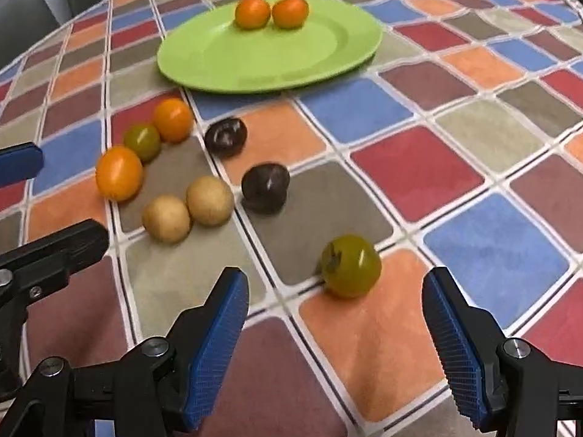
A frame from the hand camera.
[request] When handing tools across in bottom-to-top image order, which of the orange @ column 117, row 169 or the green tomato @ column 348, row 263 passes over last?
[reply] The orange
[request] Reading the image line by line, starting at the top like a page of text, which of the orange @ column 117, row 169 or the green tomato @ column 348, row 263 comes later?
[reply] The green tomato
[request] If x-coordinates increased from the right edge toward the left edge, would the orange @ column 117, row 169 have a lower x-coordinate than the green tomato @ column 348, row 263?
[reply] No
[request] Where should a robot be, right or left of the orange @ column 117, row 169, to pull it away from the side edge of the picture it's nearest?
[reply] Right
